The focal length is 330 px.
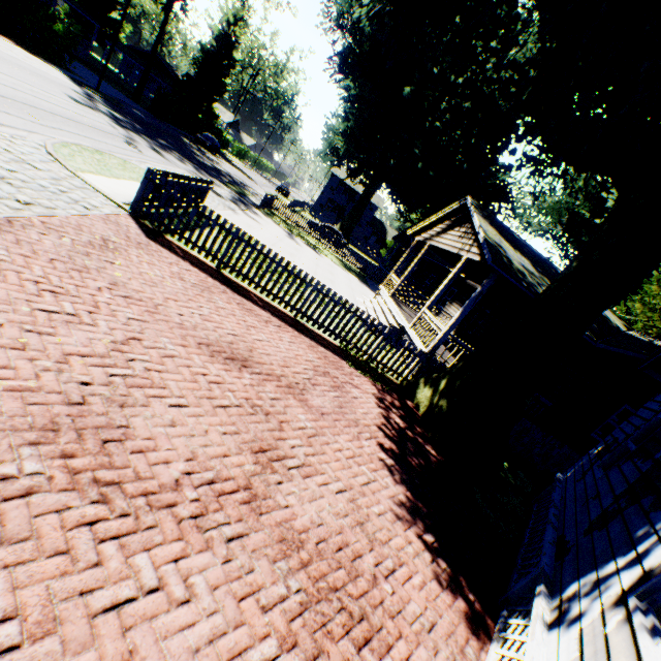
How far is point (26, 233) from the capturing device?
5.24 meters

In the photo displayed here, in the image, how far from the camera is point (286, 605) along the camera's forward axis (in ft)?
9.89

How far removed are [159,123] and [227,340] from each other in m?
35.4

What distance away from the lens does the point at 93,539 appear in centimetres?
257

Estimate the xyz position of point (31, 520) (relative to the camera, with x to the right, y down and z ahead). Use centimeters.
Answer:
(-221, 140, 245)

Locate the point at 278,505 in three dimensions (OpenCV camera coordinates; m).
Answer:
(-0.61, 2.05, 3.86)

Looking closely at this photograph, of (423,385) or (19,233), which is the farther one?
(423,385)

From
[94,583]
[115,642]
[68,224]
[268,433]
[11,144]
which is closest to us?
[115,642]

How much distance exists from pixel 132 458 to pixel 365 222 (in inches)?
2457

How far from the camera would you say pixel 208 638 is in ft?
8.18

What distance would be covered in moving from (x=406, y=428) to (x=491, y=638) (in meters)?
4.03

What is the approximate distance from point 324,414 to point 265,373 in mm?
1334

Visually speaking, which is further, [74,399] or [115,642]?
[74,399]

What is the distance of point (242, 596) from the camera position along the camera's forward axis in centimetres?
286

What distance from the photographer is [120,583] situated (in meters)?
2.46

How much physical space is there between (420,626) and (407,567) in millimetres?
635

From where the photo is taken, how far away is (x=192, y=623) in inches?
99.0

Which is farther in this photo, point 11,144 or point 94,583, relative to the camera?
point 11,144

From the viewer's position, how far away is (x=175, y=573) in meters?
2.71

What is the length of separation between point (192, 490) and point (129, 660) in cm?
134

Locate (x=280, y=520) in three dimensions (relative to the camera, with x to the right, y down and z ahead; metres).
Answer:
(-0.56, 2.13, 3.72)

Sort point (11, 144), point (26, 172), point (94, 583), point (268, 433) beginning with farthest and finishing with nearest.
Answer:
point (11, 144) → point (26, 172) → point (268, 433) → point (94, 583)

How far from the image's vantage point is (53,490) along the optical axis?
2680mm
